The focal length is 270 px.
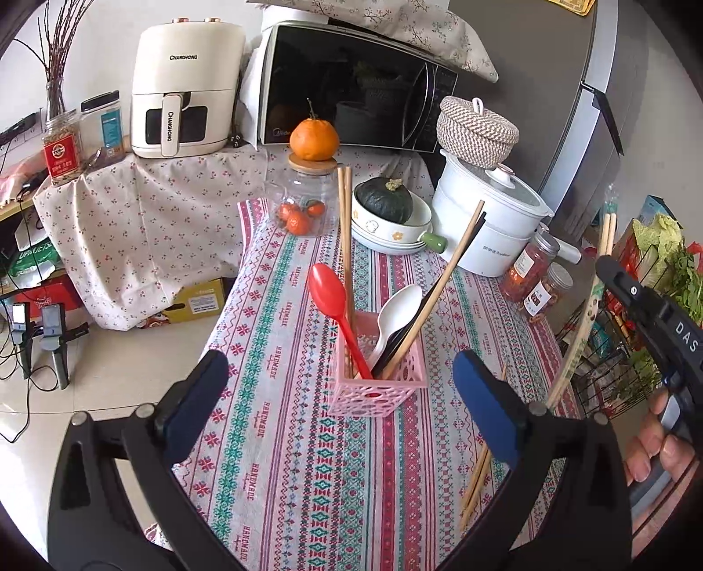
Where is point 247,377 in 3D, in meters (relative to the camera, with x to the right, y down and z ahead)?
(-0.102, 0.112, 0.273)

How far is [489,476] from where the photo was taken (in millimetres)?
216

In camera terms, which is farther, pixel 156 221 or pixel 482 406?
pixel 156 221

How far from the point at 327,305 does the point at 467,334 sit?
0.282 meters

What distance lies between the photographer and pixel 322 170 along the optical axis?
40.1 cm

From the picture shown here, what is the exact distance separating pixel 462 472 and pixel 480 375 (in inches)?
10.04

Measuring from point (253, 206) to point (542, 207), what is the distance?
0.580 metres

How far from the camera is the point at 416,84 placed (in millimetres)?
472

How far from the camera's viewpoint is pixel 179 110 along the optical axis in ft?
1.078

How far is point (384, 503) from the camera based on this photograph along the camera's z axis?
0.640 feet

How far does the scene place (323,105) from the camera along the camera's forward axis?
0.444 metres

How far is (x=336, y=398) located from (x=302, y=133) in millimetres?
362

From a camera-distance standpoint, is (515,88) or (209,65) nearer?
(209,65)

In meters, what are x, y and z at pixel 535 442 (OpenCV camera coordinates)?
(0.053, 0.045, 0.048)

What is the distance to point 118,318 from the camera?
477 mm

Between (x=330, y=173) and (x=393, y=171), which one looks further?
(x=393, y=171)

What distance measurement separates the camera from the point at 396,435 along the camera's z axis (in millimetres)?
255
